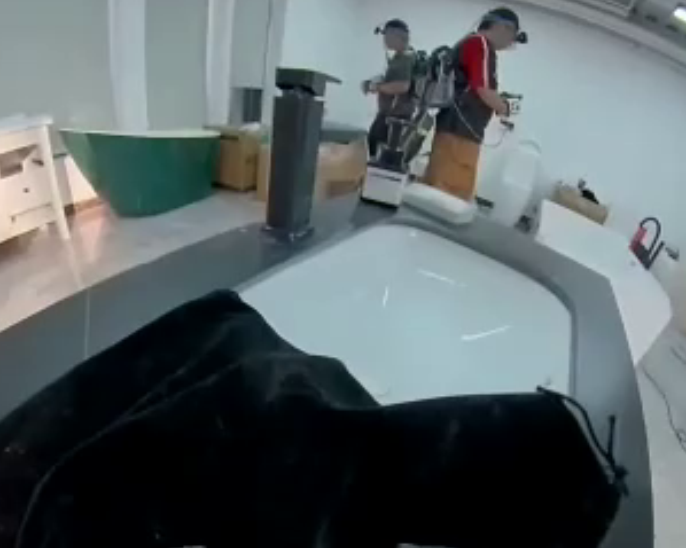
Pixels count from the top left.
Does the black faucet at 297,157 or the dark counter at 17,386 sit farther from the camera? The black faucet.
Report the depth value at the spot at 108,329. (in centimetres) Approx. 22.4 centimetres.
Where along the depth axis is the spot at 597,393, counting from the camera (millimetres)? Approx. 280 millimetres.
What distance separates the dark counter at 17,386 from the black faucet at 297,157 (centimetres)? Approx. 32.5 centimetres.
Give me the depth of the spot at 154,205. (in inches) Approx. 94.5 inches.
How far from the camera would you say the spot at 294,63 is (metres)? Approx. 3.817 metres.
